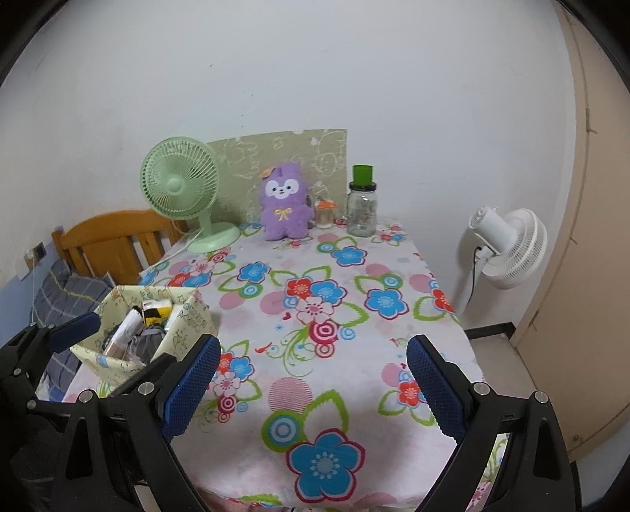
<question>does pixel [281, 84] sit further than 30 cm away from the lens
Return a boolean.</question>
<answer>true</answer>
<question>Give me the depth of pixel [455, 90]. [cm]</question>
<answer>50.3</answer>
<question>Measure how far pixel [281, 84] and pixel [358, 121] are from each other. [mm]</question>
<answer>251</answer>
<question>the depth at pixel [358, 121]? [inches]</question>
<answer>23.7</answer>
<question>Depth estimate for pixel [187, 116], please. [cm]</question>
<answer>57.6</answer>
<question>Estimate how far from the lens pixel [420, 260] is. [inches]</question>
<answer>21.1</answer>
